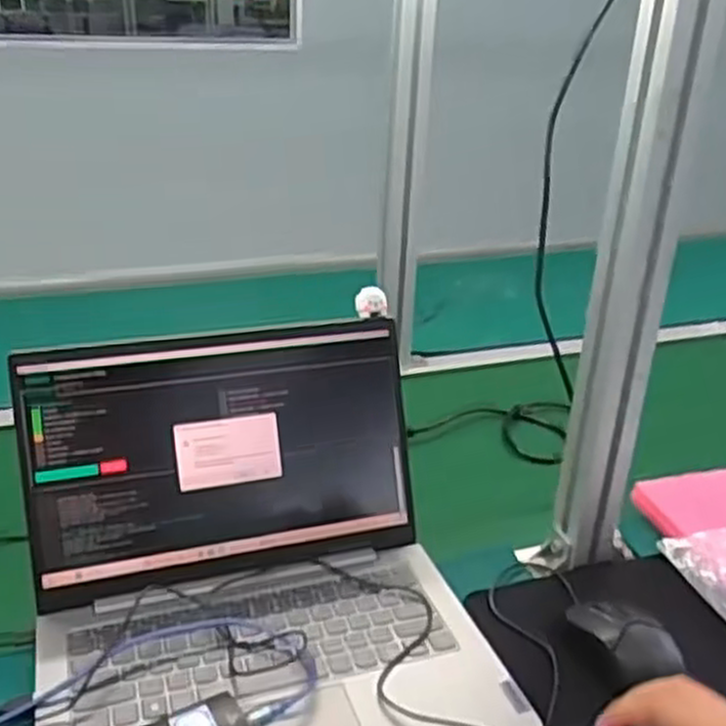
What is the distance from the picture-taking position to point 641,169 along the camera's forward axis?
58.7cm

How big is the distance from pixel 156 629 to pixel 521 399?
0.593 m

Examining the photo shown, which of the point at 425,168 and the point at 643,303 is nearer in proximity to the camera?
the point at 643,303

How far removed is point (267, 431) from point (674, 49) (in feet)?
1.391

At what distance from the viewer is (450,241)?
1038 mm

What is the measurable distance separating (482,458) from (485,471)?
0.67 inches

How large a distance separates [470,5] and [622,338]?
476mm

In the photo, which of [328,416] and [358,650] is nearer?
[358,650]

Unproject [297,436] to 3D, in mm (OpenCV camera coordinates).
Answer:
(-84, 94, 1034)

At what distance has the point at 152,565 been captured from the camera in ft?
2.214

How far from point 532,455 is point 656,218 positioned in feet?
1.409

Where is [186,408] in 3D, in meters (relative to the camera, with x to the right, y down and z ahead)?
(-0.207, 0.053, 0.953)

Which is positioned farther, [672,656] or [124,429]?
[124,429]

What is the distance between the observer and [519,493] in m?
0.970

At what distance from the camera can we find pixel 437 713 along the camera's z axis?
0.566 meters

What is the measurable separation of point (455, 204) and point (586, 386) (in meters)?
0.407

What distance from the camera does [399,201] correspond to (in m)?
1.051

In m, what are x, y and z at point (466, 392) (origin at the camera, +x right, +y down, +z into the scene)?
(0.141, 0.041, 1.113)

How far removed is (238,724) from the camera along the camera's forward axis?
1.668ft

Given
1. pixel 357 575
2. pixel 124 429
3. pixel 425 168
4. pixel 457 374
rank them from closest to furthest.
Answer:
pixel 357 575 < pixel 124 429 < pixel 425 168 < pixel 457 374

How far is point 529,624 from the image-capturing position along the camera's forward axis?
26.03 inches

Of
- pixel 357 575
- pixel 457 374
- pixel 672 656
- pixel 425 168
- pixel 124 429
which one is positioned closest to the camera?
pixel 672 656

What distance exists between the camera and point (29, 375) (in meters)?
0.639
